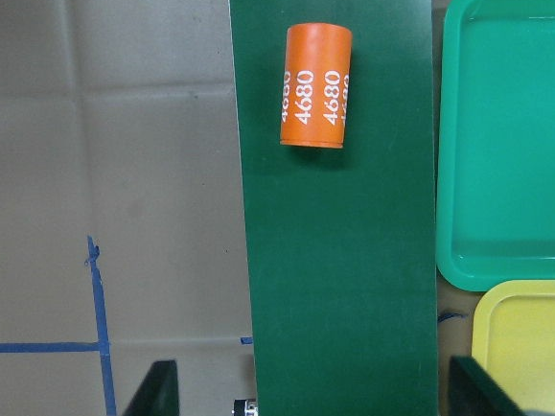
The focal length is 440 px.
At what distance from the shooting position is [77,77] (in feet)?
1.346

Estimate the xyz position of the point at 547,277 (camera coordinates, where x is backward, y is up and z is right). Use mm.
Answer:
(-389, -62, 239)

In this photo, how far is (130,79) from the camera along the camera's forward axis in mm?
408

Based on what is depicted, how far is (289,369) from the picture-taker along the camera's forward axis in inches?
14.33

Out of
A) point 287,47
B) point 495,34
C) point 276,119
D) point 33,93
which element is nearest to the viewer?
point 287,47

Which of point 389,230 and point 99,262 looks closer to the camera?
point 389,230

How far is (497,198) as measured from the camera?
0.406 metres

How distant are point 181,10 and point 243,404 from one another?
36.3cm

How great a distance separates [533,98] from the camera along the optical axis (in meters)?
0.393

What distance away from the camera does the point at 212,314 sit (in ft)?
1.426

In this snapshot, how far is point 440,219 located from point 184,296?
250 millimetres

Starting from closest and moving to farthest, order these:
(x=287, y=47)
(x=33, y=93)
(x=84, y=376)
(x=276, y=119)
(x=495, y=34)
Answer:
1. (x=287, y=47)
2. (x=276, y=119)
3. (x=495, y=34)
4. (x=33, y=93)
5. (x=84, y=376)

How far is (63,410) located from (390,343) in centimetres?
34.1

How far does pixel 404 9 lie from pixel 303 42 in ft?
0.279

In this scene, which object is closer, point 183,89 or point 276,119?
point 276,119

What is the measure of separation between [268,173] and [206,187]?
0.097 metres

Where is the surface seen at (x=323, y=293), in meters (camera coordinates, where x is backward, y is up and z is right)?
(-0.355, -0.069, 0.037)

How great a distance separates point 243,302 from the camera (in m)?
0.431

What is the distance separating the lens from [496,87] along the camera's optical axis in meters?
0.393

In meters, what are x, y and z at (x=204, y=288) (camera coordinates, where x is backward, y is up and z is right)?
(-0.431, -0.078, -0.071)

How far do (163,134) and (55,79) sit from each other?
11.3 centimetres

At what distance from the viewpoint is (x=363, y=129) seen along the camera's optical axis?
335mm

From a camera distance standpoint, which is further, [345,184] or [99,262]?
[99,262]
